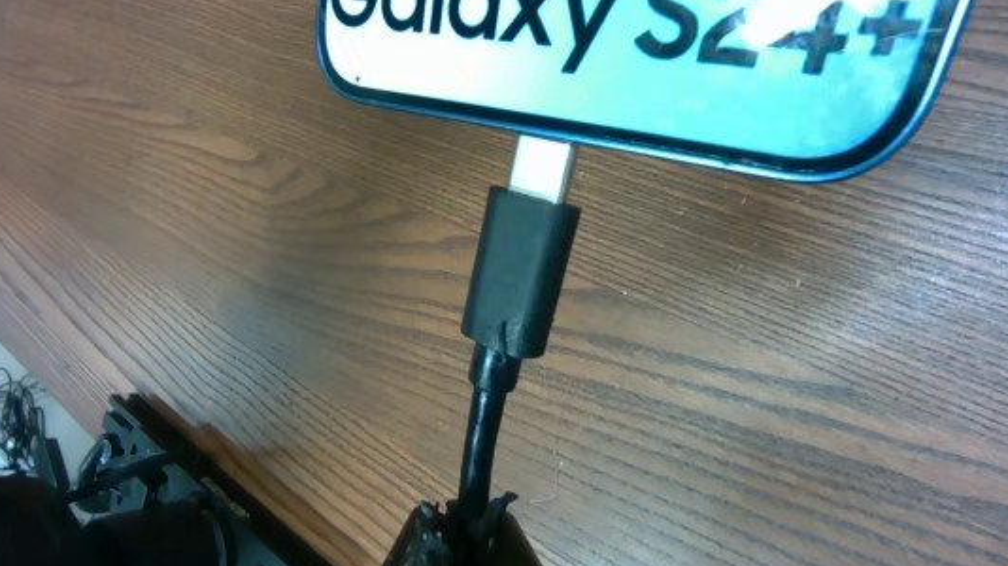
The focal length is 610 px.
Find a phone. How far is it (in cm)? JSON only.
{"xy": [763, 76], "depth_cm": 6.0}
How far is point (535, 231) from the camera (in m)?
0.084
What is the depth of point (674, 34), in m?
0.064
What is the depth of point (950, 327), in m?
0.210
